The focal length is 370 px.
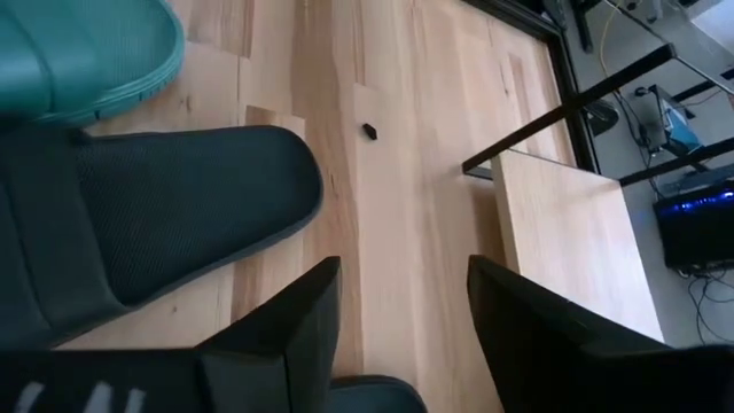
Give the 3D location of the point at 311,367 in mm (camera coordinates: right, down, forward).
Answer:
(-12, 32, 73)

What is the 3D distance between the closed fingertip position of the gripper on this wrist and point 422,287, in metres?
0.194

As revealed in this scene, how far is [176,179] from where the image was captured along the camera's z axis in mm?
200

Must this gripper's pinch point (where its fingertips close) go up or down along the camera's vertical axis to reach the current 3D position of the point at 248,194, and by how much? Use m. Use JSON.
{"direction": "up", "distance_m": 0.026}

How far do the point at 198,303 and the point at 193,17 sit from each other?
201mm

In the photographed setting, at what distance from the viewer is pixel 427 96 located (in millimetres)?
368

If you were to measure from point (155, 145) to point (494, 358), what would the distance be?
0.196 meters

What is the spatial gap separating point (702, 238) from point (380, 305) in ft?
9.153

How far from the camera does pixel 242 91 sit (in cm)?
26.9

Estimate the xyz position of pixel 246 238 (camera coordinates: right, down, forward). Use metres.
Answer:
(-0.072, 0.018, 0.210)

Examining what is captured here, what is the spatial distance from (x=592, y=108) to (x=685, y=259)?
2465mm

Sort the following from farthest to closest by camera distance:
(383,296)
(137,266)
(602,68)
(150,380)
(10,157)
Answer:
(602,68)
(383,296)
(137,266)
(10,157)
(150,380)

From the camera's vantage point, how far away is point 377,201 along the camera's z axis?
30.0cm

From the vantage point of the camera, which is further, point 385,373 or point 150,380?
point 385,373

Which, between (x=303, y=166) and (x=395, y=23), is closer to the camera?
(x=303, y=166)

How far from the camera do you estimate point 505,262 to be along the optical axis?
35.3 centimetres

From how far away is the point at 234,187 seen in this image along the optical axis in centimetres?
21.6

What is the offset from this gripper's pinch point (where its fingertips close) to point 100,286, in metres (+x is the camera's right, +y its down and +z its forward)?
(-0.117, 0.012, 0.033)

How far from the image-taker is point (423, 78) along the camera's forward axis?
37.5 centimetres

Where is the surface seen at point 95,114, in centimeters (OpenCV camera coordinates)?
(-15.6, -5.2, 20.6)

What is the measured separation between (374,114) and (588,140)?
0.314 meters

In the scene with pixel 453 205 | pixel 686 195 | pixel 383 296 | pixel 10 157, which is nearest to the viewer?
pixel 10 157

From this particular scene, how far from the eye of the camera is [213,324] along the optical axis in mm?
214

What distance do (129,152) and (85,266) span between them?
0.073 metres

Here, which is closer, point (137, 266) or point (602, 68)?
point (137, 266)

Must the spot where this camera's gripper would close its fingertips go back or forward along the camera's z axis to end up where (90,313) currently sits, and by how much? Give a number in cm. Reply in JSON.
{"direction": "forward", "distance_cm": 3.4}

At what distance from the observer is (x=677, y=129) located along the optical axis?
2.710 meters
